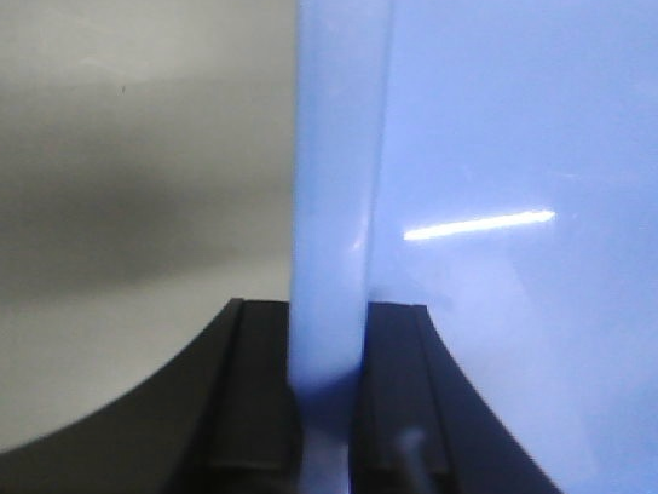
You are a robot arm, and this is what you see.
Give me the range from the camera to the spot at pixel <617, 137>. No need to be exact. 18 centimetres.
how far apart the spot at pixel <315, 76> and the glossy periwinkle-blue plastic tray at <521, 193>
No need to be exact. 12 centimetres.
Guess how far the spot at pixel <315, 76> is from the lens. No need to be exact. 8 centimetres.
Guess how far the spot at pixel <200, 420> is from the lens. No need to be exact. 7 centimetres.
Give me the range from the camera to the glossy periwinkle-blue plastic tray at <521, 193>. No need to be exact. 18 centimetres.
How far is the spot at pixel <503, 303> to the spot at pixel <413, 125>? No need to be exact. 6 centimetres.
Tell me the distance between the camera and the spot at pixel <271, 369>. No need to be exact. 9 centimetres.
